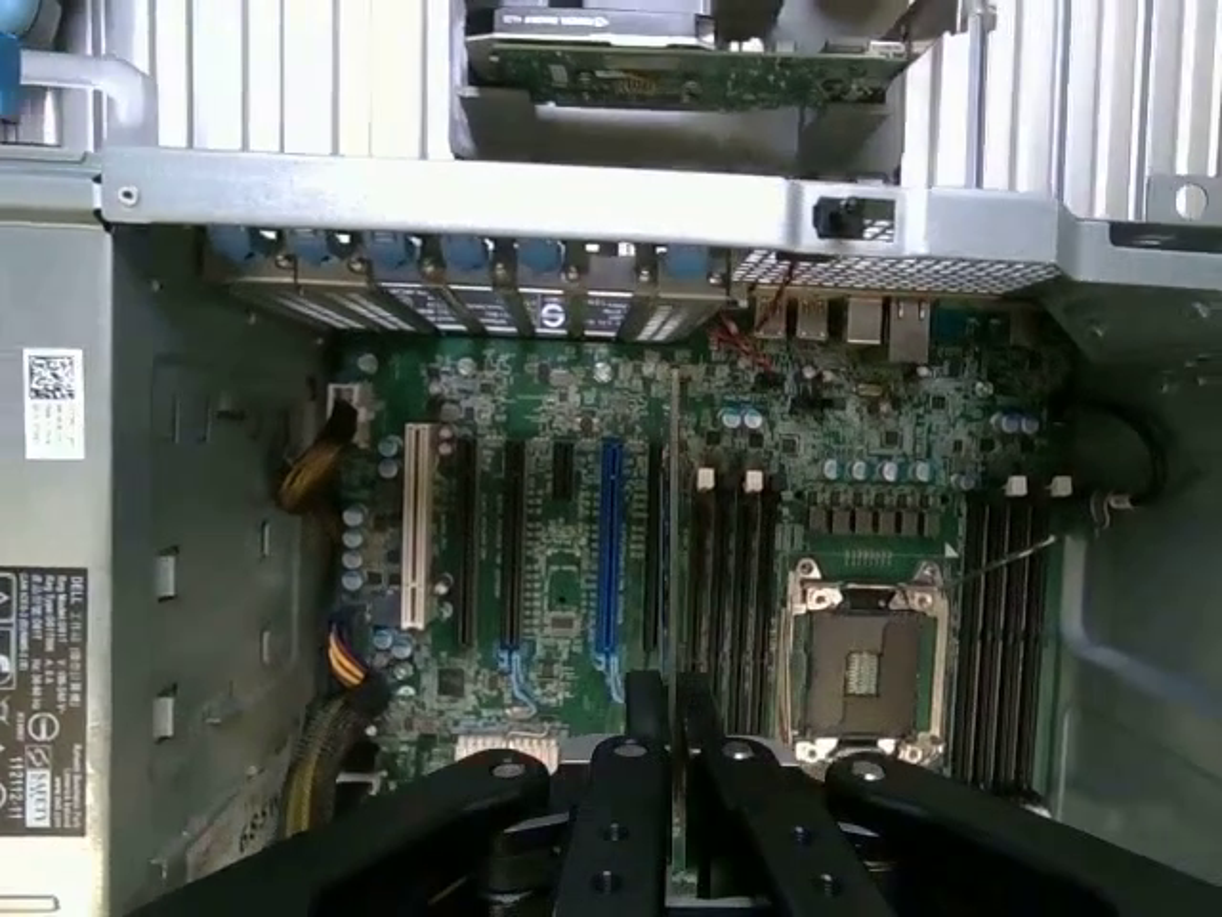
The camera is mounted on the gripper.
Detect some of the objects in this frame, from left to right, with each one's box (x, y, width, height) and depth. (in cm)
1. black cable bundle: [275, 399, 84, 117]; 25.5 cm
2. black cable bundle: [281, 674, 110, 163]; 25.0 cm
3. green circuit board: [336, 308, 731, 471]; 33.2 cm
4. white pci slot: [401, 424, 36, 206]; 31.0 cm
5. black ram slot: [454, 437, 25, 211]; 31.7 cm
6. green circuit board: [491, 40, 420, 71]; 28.3 cm
7. black ram slot: [500, 441, 27, 210]; 32.0 cm
8. black ram slot: [552, 441, 25, 61]; 32.1 cm
9. blue expansion slot: [594, 439, 30, 228]; 32.0 cm
10. black ram slot: [643, 443, 25, 214]; 32.6 cm
11. black ram slot: [682, 491, 34, 181]; 33.1 cm
12. black ram slot: [708, 485, 29, 231]; 33.1 cm
13. black ram slot: [724, 491, 36, 243]; 33.2 cm
14. black ram slot: [747, 487, 42, 249]; 33.3 cm
15. black ram slot: [951, 499, 38, 282]; 33.9 cm
16. black ram slot: [974, 502, 38, 285]; 33.9 cm
17. black ram slot: [995, 501, 38, 290]; 33.6 cm
18. black ram slot: [1016, 504, 34, 287]; 33.7 cm

